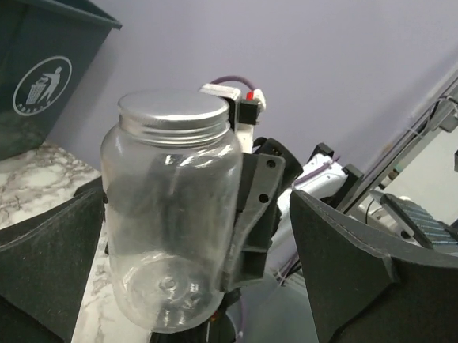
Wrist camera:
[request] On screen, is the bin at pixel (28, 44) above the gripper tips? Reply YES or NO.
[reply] YES
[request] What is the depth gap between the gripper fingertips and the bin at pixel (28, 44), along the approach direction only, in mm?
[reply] 338 mm
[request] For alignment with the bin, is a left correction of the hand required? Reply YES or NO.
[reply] YES
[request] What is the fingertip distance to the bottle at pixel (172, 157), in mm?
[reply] 29 mm
